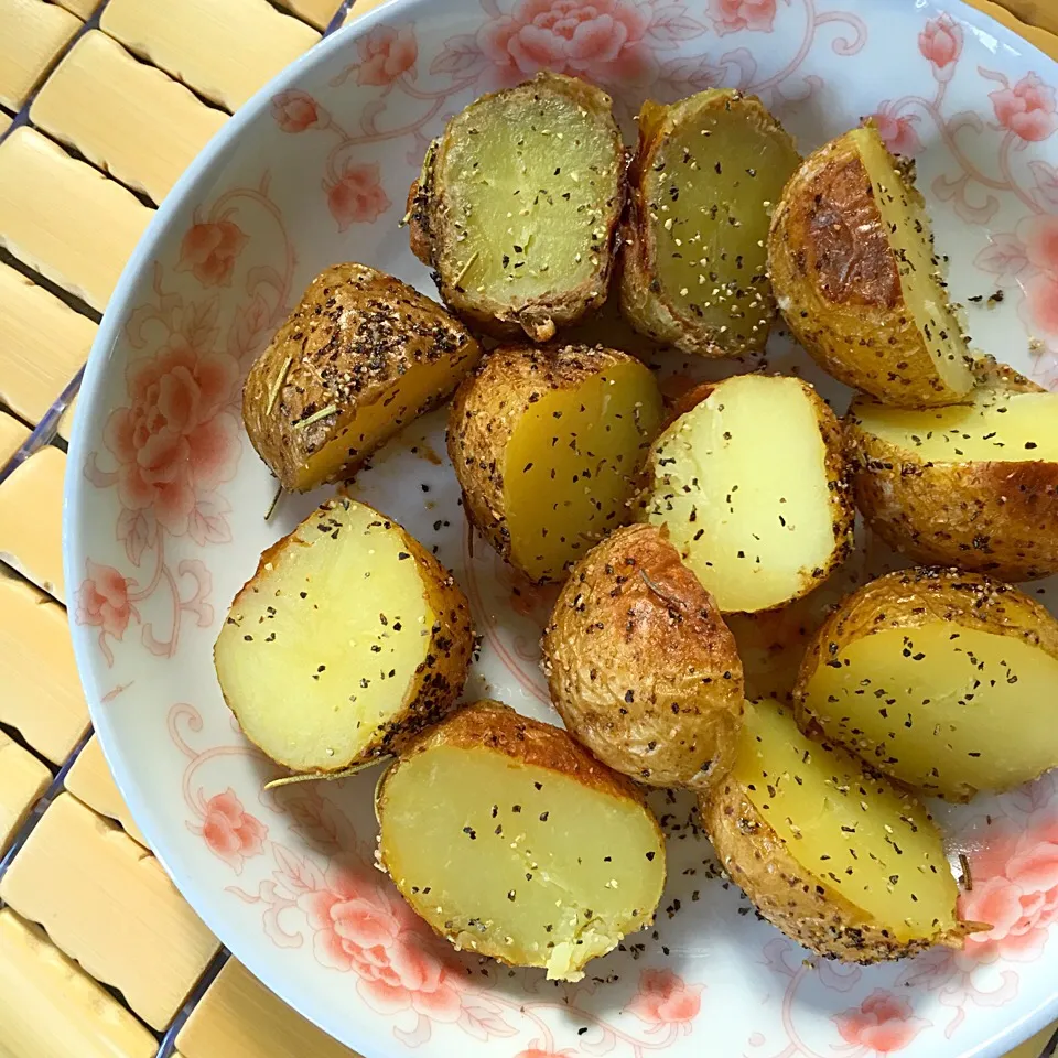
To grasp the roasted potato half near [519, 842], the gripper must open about 37 mm.
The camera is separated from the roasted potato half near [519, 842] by 232 mm.
